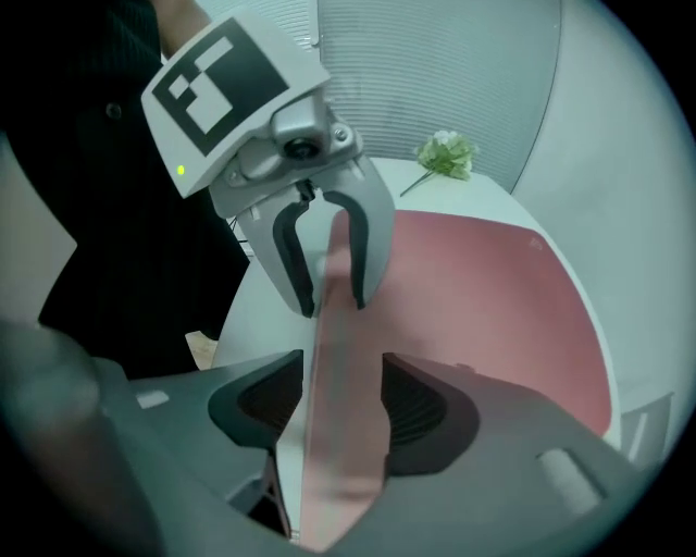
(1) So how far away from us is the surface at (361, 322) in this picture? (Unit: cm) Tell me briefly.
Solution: About 14 cm.
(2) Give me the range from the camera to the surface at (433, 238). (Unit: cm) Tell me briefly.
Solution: Its depth is about 20 cm.
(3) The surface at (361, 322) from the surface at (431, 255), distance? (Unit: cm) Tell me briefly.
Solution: It's about 12 cm.
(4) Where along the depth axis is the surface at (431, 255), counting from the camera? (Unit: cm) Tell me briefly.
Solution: 18 cm.
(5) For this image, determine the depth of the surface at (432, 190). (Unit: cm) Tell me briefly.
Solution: 31 cm, roughly.
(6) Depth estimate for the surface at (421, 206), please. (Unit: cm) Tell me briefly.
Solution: Approximately 27 cm.
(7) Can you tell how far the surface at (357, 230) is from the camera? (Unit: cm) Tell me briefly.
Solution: Close to 12 cm.
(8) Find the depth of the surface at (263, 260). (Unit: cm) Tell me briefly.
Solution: Looks like 12 cm.
